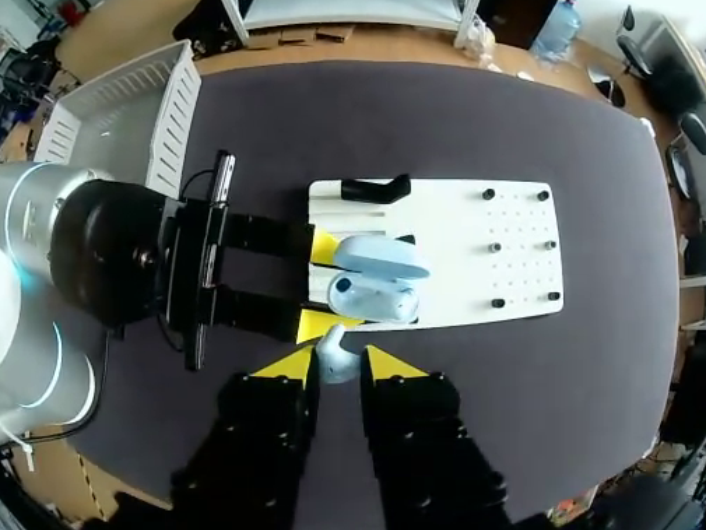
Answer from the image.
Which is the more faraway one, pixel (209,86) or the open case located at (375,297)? Pixel (209,86) sits farther back.
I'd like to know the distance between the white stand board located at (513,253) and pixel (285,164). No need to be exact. 28 cm
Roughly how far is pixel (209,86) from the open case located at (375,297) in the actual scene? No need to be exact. It's about 40 cm.
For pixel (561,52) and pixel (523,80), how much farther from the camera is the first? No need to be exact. Just about 71 cm.
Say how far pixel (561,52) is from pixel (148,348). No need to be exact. It's about 211 cm.
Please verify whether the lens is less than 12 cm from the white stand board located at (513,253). no
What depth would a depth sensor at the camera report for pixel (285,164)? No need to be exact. 32 cm.
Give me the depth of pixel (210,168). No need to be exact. It's 32 cm away.
